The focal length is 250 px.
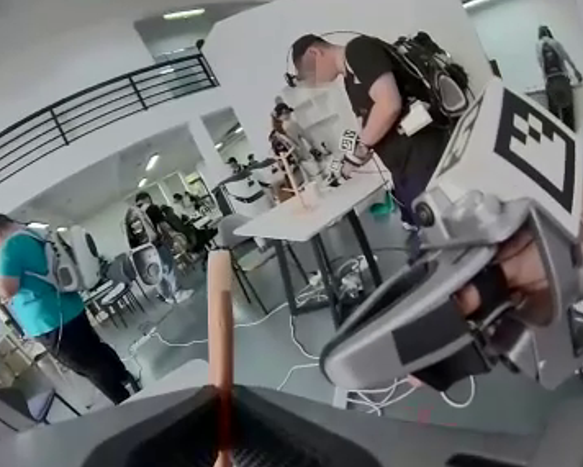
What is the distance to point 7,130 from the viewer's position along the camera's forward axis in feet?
7.493

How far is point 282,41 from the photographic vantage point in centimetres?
328.5

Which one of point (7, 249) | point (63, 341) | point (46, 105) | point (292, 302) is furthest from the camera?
point (46, 105)

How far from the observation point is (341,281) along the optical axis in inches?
75.60

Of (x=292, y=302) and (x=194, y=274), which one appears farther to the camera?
(x=194, y=274)

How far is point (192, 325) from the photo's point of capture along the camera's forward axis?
222.9 centimetres

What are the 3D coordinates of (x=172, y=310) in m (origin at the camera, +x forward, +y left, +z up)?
(2.691, 1.433, -0.950)

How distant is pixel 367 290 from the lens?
182.6cm

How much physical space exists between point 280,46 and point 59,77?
390.0cm

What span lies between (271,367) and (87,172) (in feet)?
15.274

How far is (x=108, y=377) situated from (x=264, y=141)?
4550 millimetres

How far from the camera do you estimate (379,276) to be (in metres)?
1.683

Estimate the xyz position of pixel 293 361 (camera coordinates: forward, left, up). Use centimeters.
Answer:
(144.2, -4.6, -78.9)

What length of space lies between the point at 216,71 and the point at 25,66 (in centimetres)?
374.4

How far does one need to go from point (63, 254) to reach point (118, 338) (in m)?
1.987

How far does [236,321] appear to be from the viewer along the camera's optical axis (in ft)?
6.700

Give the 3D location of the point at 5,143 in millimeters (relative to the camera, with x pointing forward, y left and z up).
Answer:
(2289, 4540, 1773)

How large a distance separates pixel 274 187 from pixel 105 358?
3.768 m

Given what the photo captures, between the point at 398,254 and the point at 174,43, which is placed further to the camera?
the point at 174,43

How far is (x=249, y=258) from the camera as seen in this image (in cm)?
200.9

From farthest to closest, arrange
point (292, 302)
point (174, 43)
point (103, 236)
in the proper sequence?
point (103, 236) → point (174, 43) → point (292, 302)

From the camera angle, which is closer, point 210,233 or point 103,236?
point 210,233

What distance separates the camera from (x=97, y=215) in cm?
659.7
